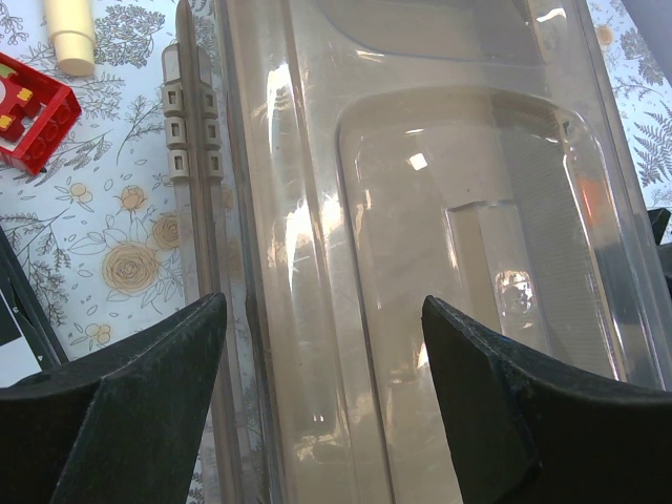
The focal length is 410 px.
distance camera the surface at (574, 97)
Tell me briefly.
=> The estimated depth of the surface at (574, 97) from the camera is 18.4 cm.
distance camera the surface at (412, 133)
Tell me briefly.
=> The estimated depth of the surface at (412, 133) from the camera is 16.0 cm.
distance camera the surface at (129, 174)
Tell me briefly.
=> The estimated depth of the surface at (129, 174) from the camera is 32.4 cm.
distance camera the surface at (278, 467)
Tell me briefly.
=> The estimated depth of the surface at (278, 467) from the camera is 12.8 cm.
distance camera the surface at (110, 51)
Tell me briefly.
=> The estimated depth of the surface at (110, 51) from the camera is 33.8 cm.
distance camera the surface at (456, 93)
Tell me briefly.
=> The estimated depth of the surface at (456, 93) from the camera is 16.4 cm.
